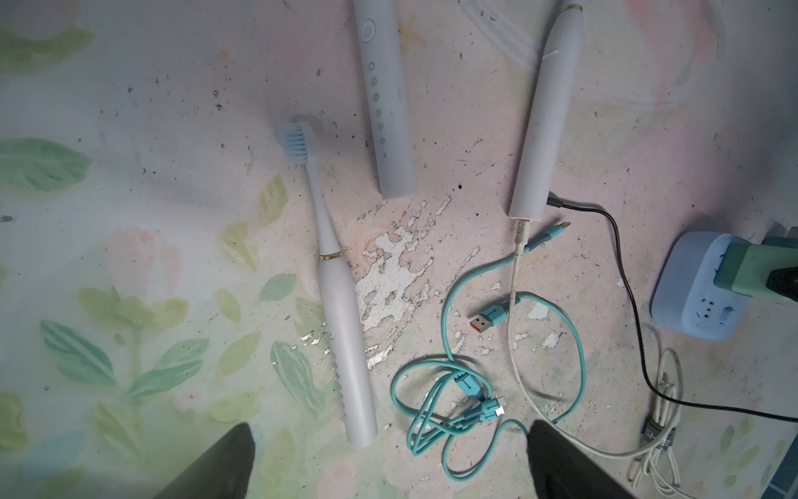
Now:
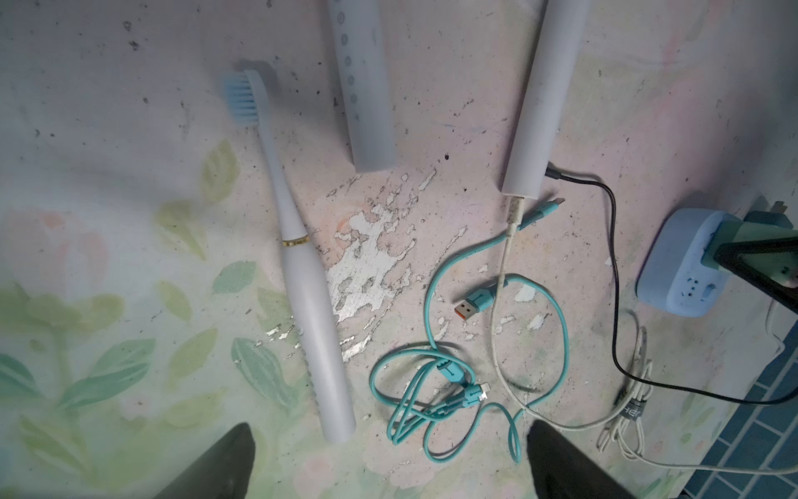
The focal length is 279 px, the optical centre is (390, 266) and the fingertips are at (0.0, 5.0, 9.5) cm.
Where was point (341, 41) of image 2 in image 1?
[373, 98]
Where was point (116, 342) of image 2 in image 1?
[179, 339]
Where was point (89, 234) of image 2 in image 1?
[170, 248]
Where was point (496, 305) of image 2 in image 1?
[510, 321]
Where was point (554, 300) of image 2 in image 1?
[568, 319]
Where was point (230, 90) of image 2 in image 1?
[286, 136]
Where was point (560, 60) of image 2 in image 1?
[553, 104]
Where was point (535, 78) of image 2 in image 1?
[533, 120]
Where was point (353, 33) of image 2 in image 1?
[383, 92]
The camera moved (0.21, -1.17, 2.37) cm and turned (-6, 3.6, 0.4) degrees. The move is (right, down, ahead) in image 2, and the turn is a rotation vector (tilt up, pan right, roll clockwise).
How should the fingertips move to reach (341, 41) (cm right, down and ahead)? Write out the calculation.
Same point in image 1: (373, 98)
Lens distortion: small
Without the rotation = (373, 98) rotated by (6, -3.6, -0.4) degrees = (352, 54)
Disparity in y = 54 − 41 = 13 px
Pixels from centre = 54 − 266 = -212 px
Depth = (focal length × move down − pixels from centre × move ahead) ÷ disparity = (279 × (-1.17) − (-212) × 2.37) ÷ 13 = (-326.43 − (-502.44)) ÷ 13 = 176.01 ÷ 13 = 13.5 cm
Right of the camera ≈ -2.4 cm
Down from the camera ≈ -10.2 cm
From the fingertips = (right, down, depth) − fingertips = (-2.4, -10.2, 13.5) − (0.0, 5.0, 9.5) = (-2.4, -15.2, 4.0) cm
Would the fingertips close on that exact spot? no
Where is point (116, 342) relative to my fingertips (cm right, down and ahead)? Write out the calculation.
Same point in image 1: (179, 339)
Lens distortion: small
Without the rotation = (179, 339) rotated by (6, -3.6, -0.4) degrees = (156, 313)
Disparity in x = 156 − 116 = 40 px
Pixels from centre = 156 − 390 = -234 px
Depth = (focal length × move right − pixels from centre × move ahead) ÷ disparity = (279 × 0.21 − (-234) × 2.37) ÷ 40 = (58.59 − (-554.58)) ÷ 40 = 613.17 ÷ 40 = 15.3 cm
Right of the camera ≈ -15.0 cm
Down from the camera ≈ 3.8 cm
From the fingertips = (right, down, depth) − fingertips = (-15.0, 3.8, 15.3) − (0.0, 5.0, 9.5) = (-15.0, -1.2, 5.8) cm
Would the fingertips close on that exact spot? no
